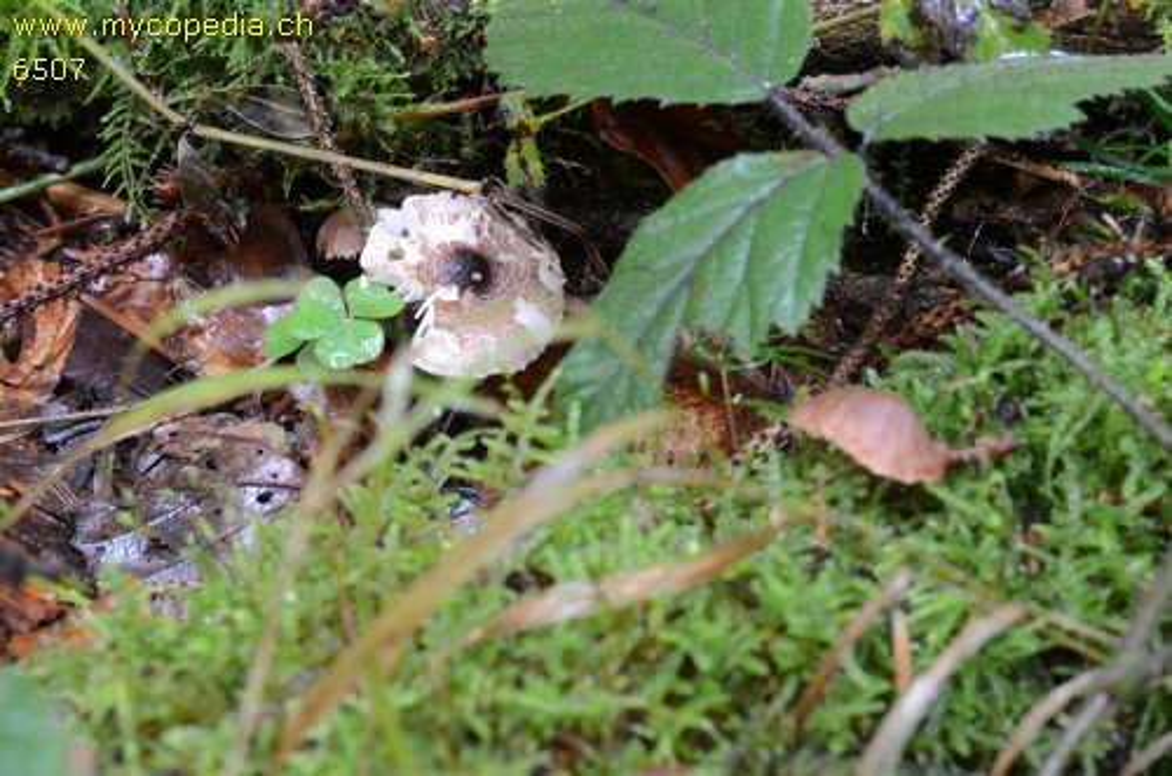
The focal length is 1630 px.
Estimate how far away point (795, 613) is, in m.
0.23
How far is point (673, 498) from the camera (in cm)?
24.7
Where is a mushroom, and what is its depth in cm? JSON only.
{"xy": [467, 282], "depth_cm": 34.1}
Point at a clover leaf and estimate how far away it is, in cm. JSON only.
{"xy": [334, 324], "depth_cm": 33.3}
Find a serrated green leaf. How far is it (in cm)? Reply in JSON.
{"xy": [713, 273], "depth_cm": 24.4}
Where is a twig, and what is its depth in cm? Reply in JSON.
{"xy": [905, 266], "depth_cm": 30.2}
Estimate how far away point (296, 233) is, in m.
0.37
